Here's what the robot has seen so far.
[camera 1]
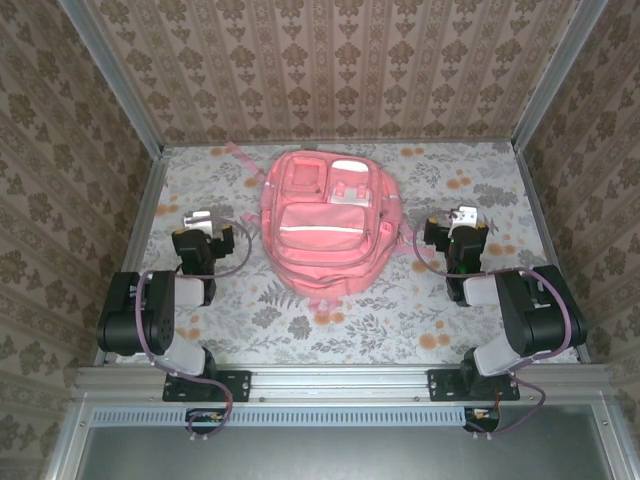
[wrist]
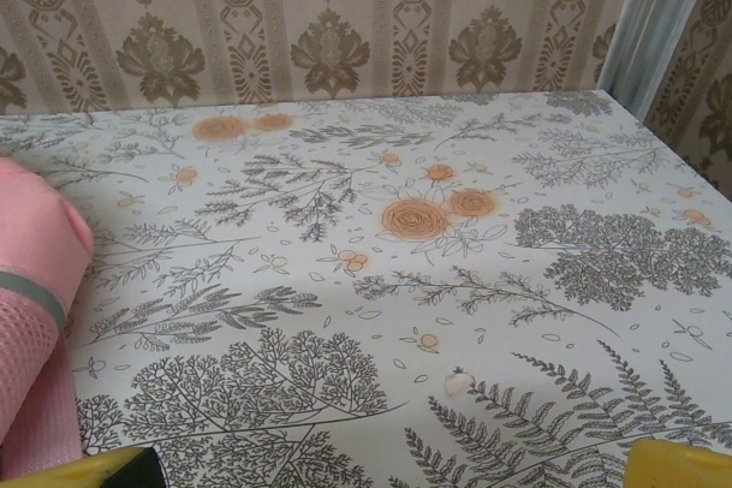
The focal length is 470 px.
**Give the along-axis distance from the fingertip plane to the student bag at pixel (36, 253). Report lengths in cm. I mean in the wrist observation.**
11.5

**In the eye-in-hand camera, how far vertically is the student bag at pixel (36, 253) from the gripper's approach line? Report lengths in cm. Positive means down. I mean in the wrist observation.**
-0.2

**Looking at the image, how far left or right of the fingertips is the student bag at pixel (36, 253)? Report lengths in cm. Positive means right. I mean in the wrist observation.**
-14.9

